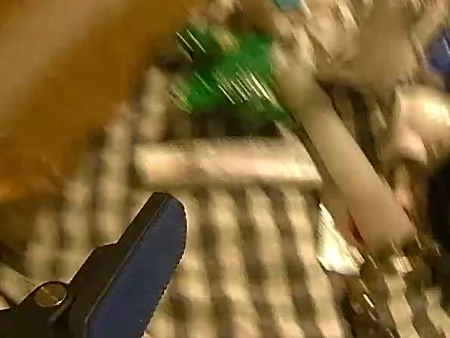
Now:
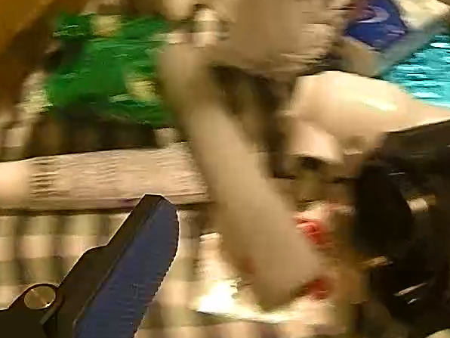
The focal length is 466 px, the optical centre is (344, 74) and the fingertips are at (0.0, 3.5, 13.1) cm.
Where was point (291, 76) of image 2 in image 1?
[386, 93]
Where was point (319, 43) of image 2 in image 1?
[407, 69]
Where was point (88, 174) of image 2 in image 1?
[223, 158]
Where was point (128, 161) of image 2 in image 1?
[256, 150]
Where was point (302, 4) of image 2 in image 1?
[400, 43]
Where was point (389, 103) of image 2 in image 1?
out of view
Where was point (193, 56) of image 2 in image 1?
[302, 69]
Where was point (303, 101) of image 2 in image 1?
[403, 113]
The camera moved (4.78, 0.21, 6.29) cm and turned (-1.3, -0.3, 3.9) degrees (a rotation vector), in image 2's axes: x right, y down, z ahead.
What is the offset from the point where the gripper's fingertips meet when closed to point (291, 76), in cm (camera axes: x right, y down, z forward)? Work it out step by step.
In image 1: (386, 93)
Lens distortion: small
Without the rotation = (386, 93) rotated by (1.3, 0.3, -3.9) degrees = (389, 79)
Shift in x = 389 - 291 = 98 px
Pixels from centre = 389 - 344 = 45 px
Depth = (focal length * move right - pixels from centre * move ahead) / shift = (466 * 4.78 - 45 * 6.29) / 98 = (2227.48 - 283.05) / 98 = 1944.43 / 98 = 19.8 cm
Right of the camera = (x - centre x) * depth / focal length = (291 - 344) * 19.8 / 466 = -2.3 cm
Down from the camera = (y - centre y) * depth / focal length = (76 - 74) * 19.8 / 466 = 0.1 cm
Offset = (right, down, depth) - fingertips = (-2.3, 0.1, 19.8) - (0.0, 3.5, 13.1) = (-2.3, -3.4, 6.7) cm
Would the fingertips close on that exact spot? no
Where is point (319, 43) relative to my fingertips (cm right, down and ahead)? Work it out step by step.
In image 1: (407, 69)
Lens distortion: small
Without the rotation = (407, 69) rotated by (1.3, 0.3, -3.9) degrees = (409, 54)
Shift in x = 409 - 319 = 90 px
Pixels from centre = 409 - 344 = 65 px
Depth = (focal length * move right - pixels from centre * move ahead) / shift = (466 * 4.78 - 65 * 6.29) / 90 = (2227.48 - 408.85) / 90 = 1818.63 / 90 = 20.2 cm
Right of the camera = (x - centre x) * depth / focal length = (319 - 344) * 20.2 / 466 = -1.1 cm
Down from the camera = (y - centre y) * depth / focal length = (43 - 74) * 20.2 / 466 = -1.3 cm
Offset = (right, down, depth) - fingertips = (-1.1, -1.3, 20.2) - (0.0, 3.5, 13.1) = (-1.1, -4.8, 7.1) cm
Would the fingertips close on that exact spot? no
